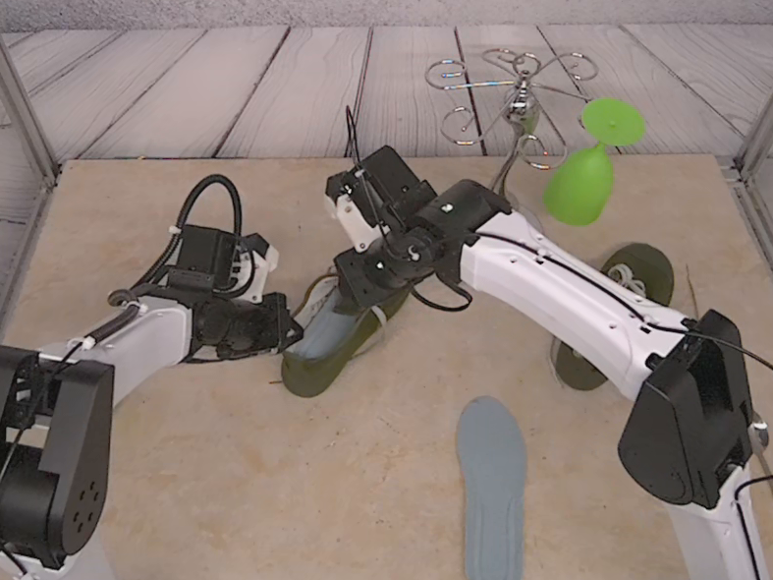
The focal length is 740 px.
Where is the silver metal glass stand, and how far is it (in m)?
(509, 94), 0.926 m
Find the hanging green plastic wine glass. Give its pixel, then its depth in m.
(579, 185), 0.960 m
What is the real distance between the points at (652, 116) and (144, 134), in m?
0.835
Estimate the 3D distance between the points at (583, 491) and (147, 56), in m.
0.849
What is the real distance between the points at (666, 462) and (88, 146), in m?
1.030
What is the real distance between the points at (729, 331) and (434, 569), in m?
0.460
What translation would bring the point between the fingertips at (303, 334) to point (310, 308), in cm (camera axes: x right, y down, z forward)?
0.7, -3.2, 2.0
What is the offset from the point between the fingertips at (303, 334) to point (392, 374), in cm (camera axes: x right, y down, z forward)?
11.5, 5.8, 3.6
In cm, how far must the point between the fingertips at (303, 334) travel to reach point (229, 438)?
15.9
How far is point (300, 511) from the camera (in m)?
0.873
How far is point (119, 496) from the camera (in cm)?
88.6
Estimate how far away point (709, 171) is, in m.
1.238
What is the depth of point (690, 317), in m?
1.037
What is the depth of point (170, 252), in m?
0.790
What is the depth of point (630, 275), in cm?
99.1
